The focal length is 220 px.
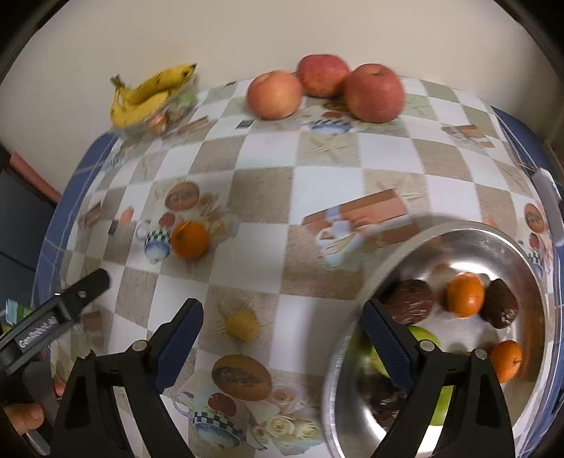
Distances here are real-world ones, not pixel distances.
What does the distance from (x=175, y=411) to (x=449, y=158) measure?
0.39m

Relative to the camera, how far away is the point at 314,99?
0.26 meters

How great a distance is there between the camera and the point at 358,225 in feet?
0.57

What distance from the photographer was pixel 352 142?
0.21 metres

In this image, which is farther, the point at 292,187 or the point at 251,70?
the point at 251,70

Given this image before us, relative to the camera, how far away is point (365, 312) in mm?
106

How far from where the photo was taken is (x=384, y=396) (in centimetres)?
11.9

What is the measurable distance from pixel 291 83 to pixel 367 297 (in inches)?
9.62

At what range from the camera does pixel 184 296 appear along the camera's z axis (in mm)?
185

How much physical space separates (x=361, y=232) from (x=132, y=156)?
0.40 meters

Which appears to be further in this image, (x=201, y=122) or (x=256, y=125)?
(x=201, y=122)

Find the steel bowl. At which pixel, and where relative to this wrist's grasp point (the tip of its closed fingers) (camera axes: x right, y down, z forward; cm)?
(374, 282), offset (5.8, -1.1, -0.2)

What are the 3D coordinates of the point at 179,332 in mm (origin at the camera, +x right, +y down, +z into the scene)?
(-44, 39, 81)

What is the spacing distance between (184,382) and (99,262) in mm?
217

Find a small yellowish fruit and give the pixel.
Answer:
[242,328]

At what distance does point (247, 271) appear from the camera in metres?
0.18

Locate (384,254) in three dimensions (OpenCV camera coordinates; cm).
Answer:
(8.4, 1.0, 16.2)

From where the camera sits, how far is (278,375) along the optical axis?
14.5 centimetres

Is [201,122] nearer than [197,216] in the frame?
No
